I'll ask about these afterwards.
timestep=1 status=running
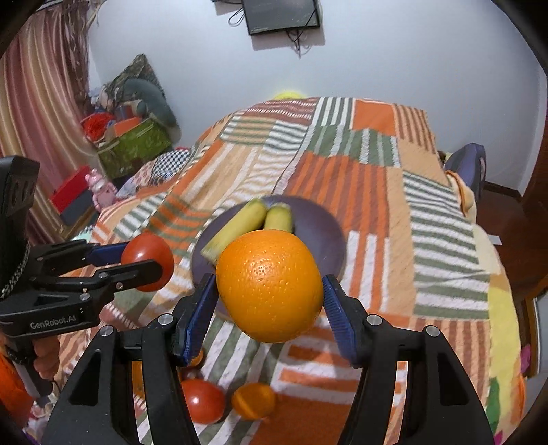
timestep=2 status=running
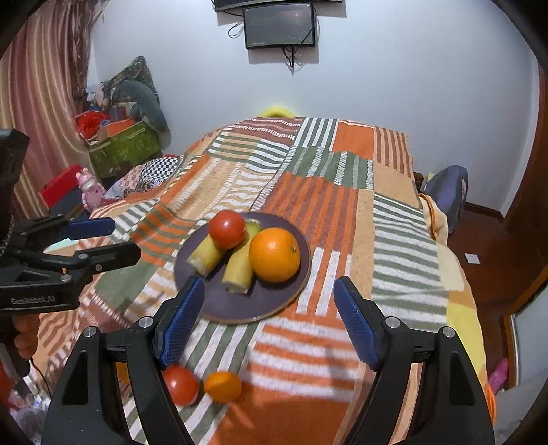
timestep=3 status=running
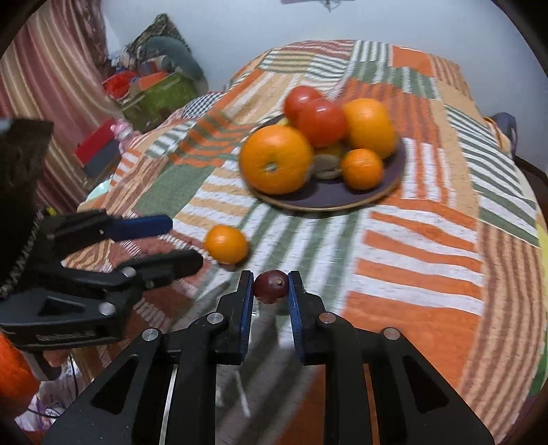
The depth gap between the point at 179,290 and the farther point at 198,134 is 14.6 cm.
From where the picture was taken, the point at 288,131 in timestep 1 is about 45.9 cm away.
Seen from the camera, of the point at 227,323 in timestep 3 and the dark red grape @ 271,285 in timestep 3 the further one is the dark red grape @ 271,285 in timestep 3.
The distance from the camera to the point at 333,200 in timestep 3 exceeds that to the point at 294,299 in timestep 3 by 8.6 cm.
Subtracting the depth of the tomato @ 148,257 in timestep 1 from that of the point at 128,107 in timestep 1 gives 97.1 cm.
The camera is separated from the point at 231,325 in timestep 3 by 7.5 cm.
